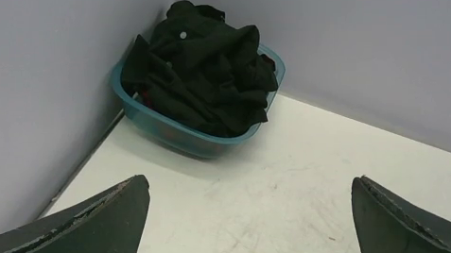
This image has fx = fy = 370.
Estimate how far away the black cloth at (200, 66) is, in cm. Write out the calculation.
Actual size ≈ 23.1 cm
Edges: (137, 38), (266, 96)
Apparent size = sqrt((266 - 137)^2 + (96 - 38)^2) = 141 px
Depth = focal length * actual size / apparent size = 370 * 23.1 / 141 = 60.6 cm
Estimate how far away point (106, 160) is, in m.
0.56
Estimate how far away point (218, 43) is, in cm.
59.2
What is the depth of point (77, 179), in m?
0.53
